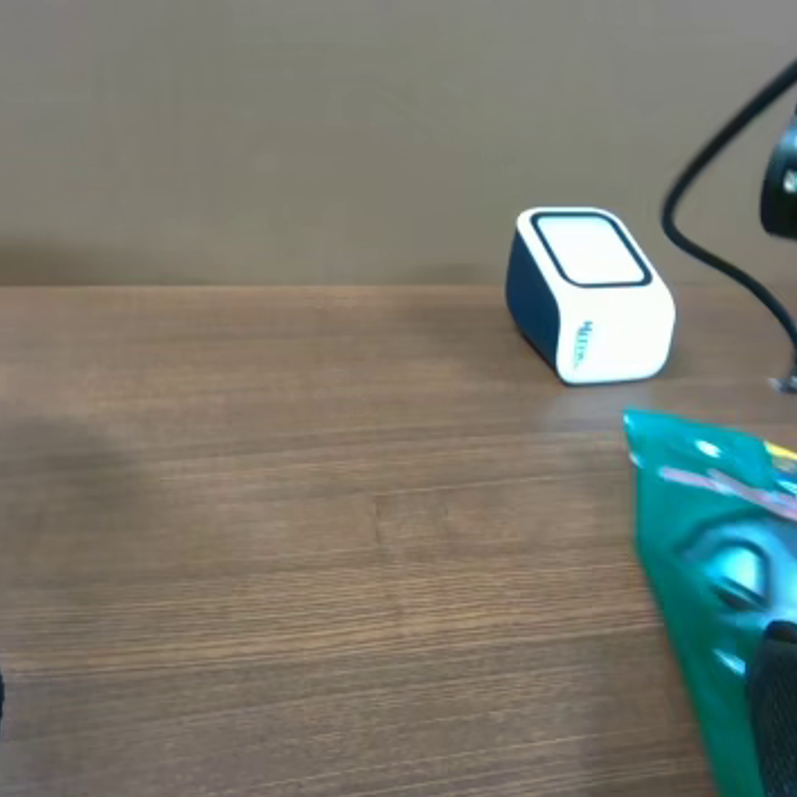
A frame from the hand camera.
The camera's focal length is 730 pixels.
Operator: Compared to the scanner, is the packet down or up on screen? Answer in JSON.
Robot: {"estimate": "down"}
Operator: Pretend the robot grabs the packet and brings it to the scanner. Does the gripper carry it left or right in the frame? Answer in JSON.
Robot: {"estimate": "left"}
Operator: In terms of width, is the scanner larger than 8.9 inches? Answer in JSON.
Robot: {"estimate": false}
